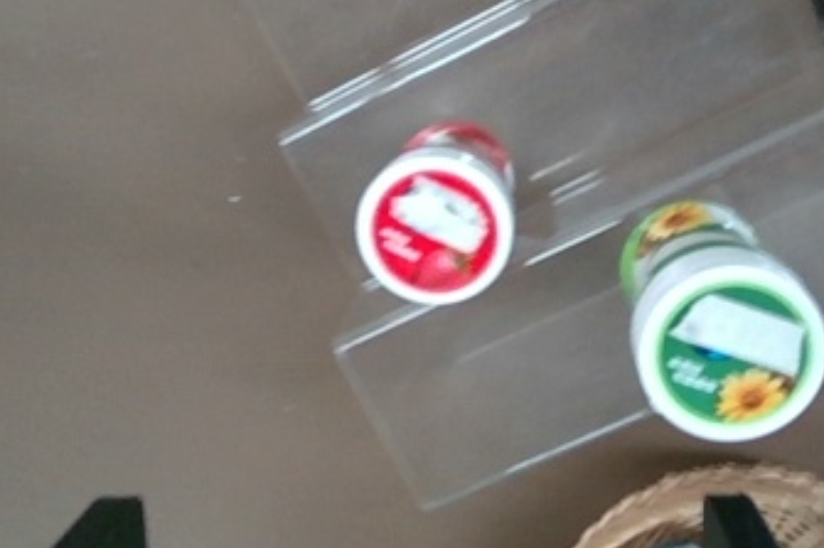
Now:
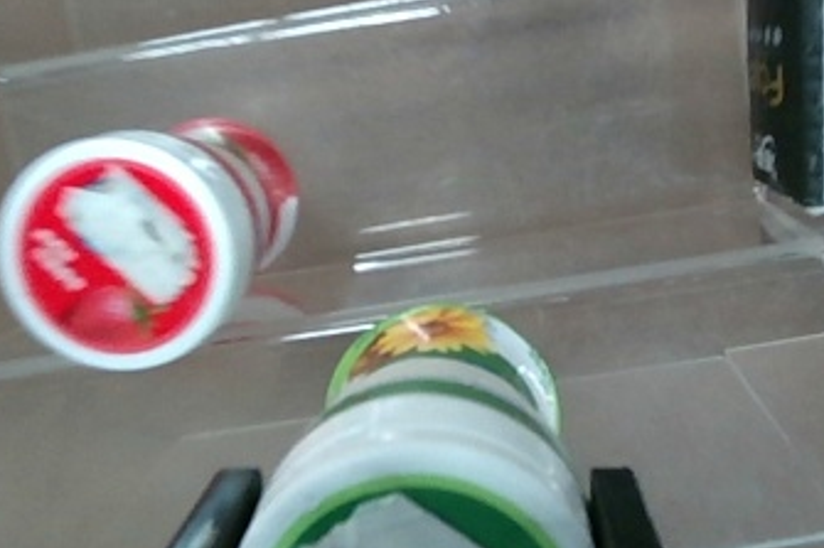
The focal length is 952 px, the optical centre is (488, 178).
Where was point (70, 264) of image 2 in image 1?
[408, 245]
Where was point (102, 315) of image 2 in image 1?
[436, 271]
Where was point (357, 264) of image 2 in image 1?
[555, 198]
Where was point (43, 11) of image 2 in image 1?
[266, 84]
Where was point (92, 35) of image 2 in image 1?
[306, 90]
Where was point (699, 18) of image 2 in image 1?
out of view
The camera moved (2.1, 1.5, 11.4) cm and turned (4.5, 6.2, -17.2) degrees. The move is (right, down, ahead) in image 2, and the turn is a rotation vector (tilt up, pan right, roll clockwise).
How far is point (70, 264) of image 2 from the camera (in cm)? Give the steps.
In image 1: (408, 245)
Lens distortion: small
Without the rotation = (408, 245) rotated by (-4.5, -6.2, 17.2) degrees = (275, 278)
Shift in x = 275 - 70 = 205 px
Pixels from centre = 275 - 488 = -213 px
Depth = (focal length * move right - pixels from centre * move ahead) / shift = (952 * 2.1 - (-213) * 11.4) / 205 = (1999.2 - (-2428.2)) / 205 = 4427.4 / 205 = 21.6 cm
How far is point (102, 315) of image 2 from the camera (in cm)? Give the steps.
In image 1: (436, 271)
Lens distortion: small
Without the rotation = (436, 271) rotated by (-4.5, -6.2, 17.2) degrees = (295, 312)
Shift in x = 295 - 102 = 193 px
Pixels from centre = 295 - 488 = -193 px
Depth = (focal length * move right - pixels from centre * move ahead) / shift = (952 * 2.1 - (-193) * 11.4) / 193 = (1999.2 - (-2200.2)) / 193 = 4199.4 / 193 = 21.8 cm
